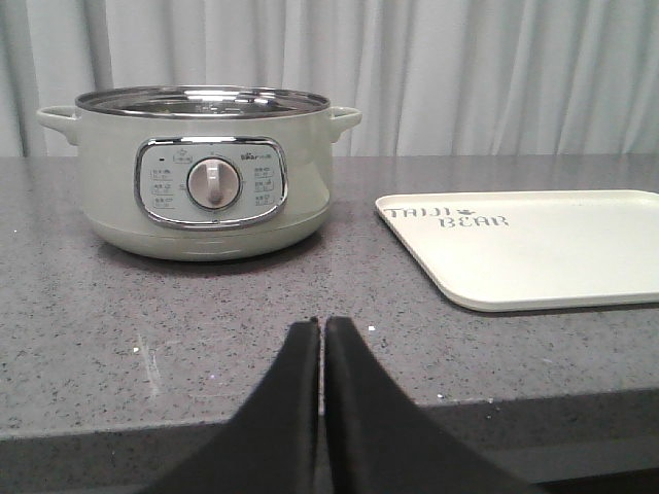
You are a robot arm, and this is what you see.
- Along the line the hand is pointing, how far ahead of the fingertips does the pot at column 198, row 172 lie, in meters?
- 0.278 meters
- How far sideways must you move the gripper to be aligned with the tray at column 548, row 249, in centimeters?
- 22.9 centimeters right
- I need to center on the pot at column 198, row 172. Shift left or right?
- Left
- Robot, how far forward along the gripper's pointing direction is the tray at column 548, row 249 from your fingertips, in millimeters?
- 347 millimeters
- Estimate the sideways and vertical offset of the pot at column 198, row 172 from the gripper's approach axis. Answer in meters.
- 0.087 meters left; 0.034 meters down
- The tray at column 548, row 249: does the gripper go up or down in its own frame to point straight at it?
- Down
